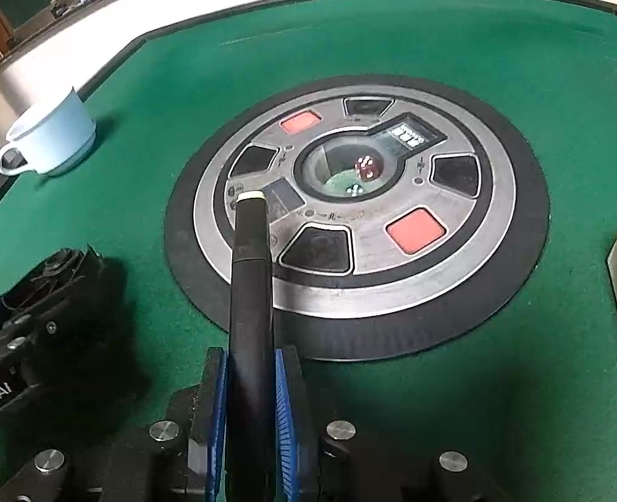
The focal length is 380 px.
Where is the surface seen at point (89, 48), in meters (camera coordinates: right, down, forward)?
(-0.843, -0.842, 1.164)

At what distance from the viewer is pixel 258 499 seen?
0.089 metres

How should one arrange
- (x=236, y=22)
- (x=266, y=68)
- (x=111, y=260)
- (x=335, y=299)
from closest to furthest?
(x=335, y=299), (x=111, y=260), (x=266, y=68), (x=236, y=22)

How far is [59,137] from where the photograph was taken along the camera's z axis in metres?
0.277

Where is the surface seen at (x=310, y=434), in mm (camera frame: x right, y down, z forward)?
(2, 41, 77)

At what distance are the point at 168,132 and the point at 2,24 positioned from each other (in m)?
1.771

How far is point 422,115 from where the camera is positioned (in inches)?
9.15

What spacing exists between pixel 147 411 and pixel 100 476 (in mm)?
94

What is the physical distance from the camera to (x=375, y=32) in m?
0.342

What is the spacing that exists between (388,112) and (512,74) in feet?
0.421

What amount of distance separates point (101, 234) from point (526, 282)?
25.7 centimetres

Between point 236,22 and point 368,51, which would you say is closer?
point 368,51

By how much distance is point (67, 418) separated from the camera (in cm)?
14.7

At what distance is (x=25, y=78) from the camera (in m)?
1.232

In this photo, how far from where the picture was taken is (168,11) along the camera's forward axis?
1071 millimetres

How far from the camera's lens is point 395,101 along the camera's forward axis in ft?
0.817

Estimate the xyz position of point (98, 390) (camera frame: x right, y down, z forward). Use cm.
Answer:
(-10.3, 7.0, 15.5)

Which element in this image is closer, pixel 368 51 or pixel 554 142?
pixel 554 142

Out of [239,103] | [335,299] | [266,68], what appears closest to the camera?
[335,299]

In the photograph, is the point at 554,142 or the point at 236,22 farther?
the point at 236,22

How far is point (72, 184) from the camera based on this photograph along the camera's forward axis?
11.39 inches

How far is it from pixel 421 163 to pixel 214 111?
7.30 inches

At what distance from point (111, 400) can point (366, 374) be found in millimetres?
120
